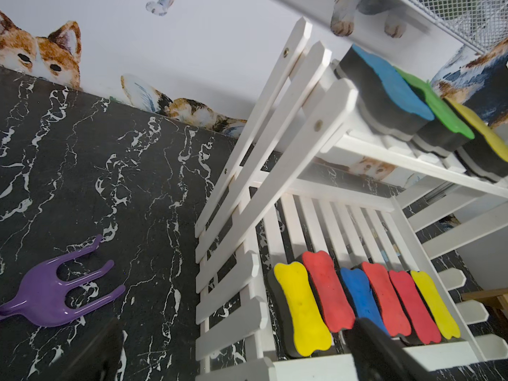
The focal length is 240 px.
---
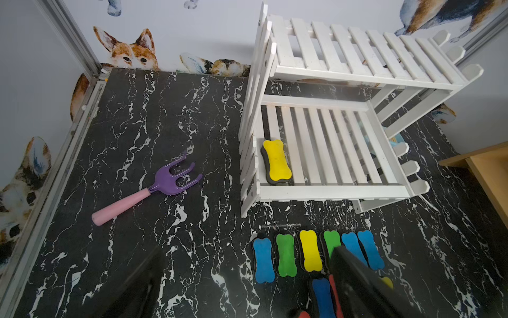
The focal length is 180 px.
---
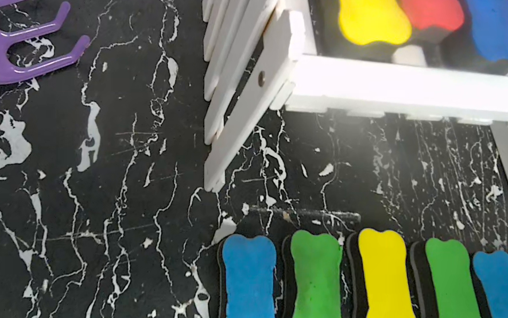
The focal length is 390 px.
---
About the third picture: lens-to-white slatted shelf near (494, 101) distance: 190 mm.
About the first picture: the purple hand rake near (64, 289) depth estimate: 254 mm.
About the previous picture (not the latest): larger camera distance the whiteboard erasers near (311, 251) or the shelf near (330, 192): The whiteboard erasers.
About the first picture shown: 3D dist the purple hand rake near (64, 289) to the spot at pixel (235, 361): 215 mm.
